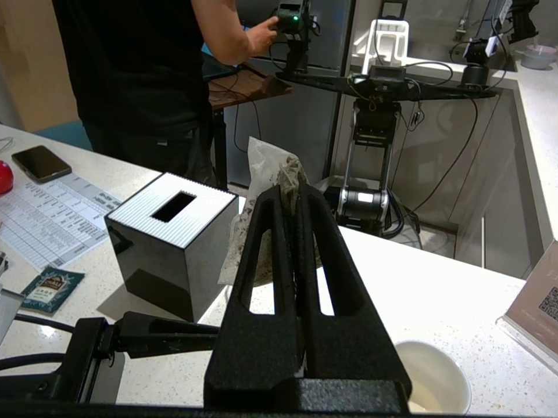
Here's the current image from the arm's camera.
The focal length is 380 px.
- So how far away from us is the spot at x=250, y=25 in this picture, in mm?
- 1555 millimeters
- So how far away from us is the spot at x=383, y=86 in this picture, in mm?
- 1251 millimeters
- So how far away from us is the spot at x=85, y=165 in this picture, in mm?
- 861 millimeters
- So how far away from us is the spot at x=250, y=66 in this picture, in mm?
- 1573 millimeters
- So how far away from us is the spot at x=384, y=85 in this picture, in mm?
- 1249 millimeters
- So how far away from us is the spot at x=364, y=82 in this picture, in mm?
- 1291 millimeters
